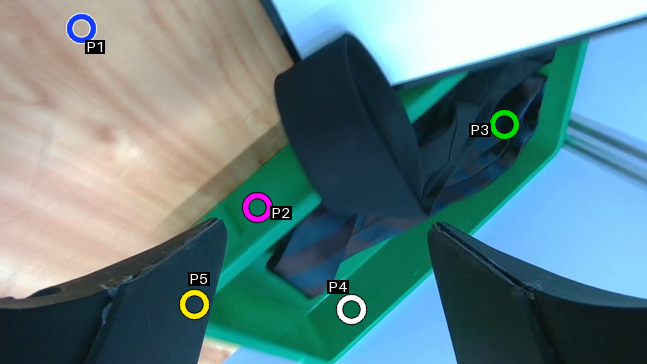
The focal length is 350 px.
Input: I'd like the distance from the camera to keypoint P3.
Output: The depth is 34.7 centimeters.
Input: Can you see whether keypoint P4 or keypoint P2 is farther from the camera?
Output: It's keypoint P4.
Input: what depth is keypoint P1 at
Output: It's 14.9 centimeters away.
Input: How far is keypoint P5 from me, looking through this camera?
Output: The depth is 11.7 centimeters.
